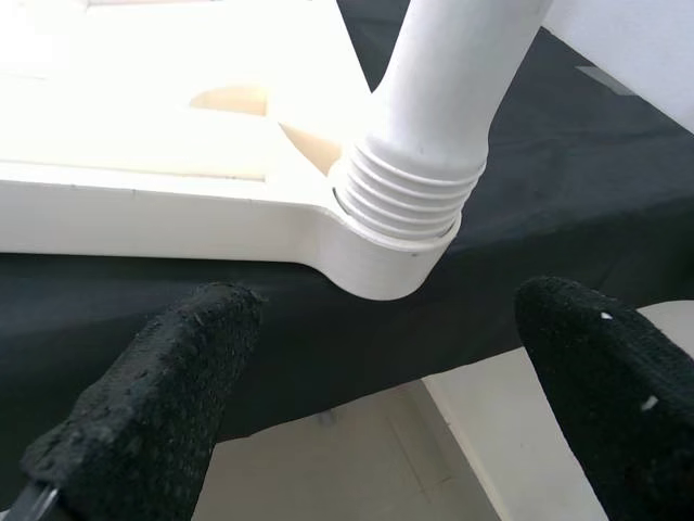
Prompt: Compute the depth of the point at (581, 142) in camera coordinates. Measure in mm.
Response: I'd say 324 mm.

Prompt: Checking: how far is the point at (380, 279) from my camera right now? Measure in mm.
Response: Maybe 181 mm.

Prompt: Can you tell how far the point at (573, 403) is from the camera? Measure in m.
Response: The camera is 0.078 m from the point at (573, 403).

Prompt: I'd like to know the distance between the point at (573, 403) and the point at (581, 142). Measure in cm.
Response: Roughly 30.2 cm.

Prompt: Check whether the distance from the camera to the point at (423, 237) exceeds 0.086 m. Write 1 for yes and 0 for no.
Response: 1

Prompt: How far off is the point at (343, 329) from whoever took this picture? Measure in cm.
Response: Around 20.5 cm.

